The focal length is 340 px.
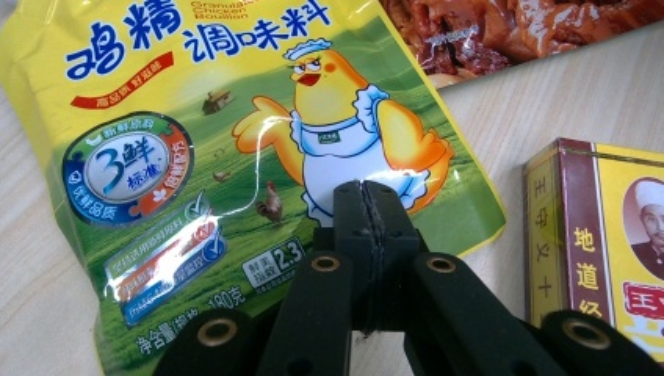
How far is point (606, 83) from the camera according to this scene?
0.151m

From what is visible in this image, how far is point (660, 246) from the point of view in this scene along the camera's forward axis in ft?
0.332

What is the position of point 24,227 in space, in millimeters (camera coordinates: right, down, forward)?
(-113, 15, 124)

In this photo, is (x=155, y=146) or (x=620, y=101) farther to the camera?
(x=620, y=101)

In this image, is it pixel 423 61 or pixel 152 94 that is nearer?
pixel 152 94

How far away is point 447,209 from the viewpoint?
0.374ft

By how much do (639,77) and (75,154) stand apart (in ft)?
0.764

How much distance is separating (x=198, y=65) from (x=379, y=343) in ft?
0.389

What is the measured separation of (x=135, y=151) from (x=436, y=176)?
4.01 inches

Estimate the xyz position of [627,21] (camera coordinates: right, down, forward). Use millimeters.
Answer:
(137, -77, 156)

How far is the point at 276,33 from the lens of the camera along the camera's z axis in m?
0.134

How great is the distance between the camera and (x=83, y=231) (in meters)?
0.105

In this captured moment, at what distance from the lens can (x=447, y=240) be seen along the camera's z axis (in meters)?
0.113

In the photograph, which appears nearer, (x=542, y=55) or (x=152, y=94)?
(x=152, y=94)

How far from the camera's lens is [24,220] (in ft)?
0.411

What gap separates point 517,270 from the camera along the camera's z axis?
0.404 ft

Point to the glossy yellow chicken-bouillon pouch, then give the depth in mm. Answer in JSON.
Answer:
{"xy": [235, 141], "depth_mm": 112}

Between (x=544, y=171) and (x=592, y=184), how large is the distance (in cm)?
1.5
